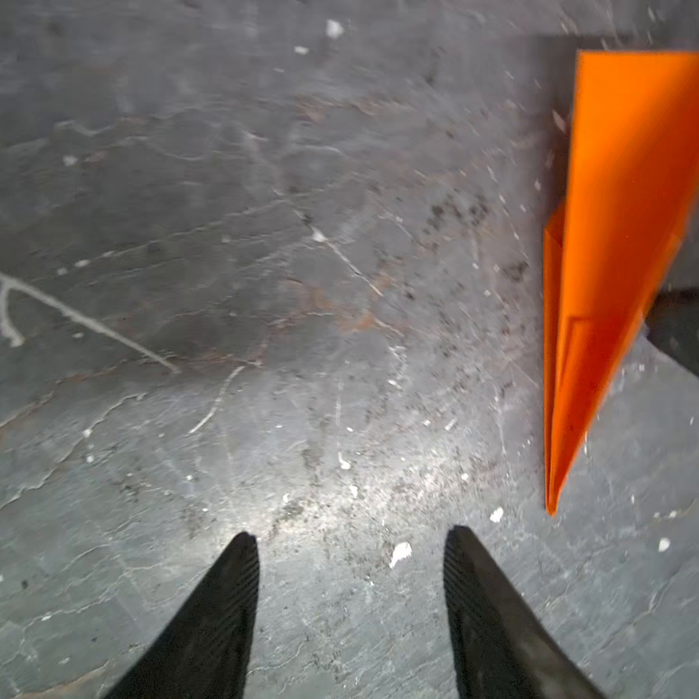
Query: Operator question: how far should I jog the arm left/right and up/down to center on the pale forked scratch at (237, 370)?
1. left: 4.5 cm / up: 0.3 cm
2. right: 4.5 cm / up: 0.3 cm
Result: 1. left: 4.5 cm / up: 0.3 cm
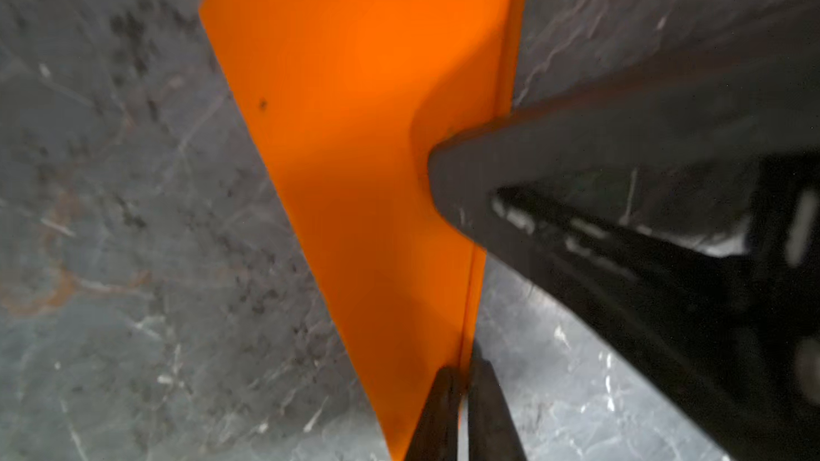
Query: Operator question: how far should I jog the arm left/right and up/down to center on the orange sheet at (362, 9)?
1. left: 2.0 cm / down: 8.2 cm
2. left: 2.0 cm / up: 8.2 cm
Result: 2. left: 2.0 cm / up: 8.2 cm
